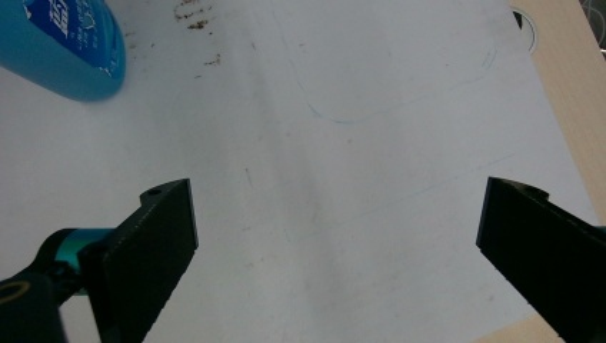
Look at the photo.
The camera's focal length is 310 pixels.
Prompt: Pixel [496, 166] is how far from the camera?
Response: Its depth is about 0.259 metres.

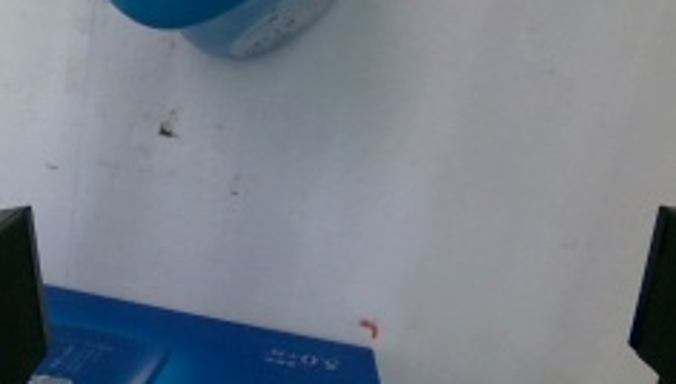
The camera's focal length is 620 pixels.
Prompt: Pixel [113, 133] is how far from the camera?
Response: Its depth is about 0.286 metres.

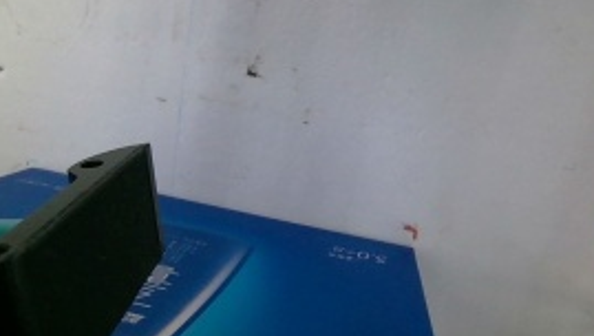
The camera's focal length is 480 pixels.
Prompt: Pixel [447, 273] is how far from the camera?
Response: Its depth is about 0.297 metres.

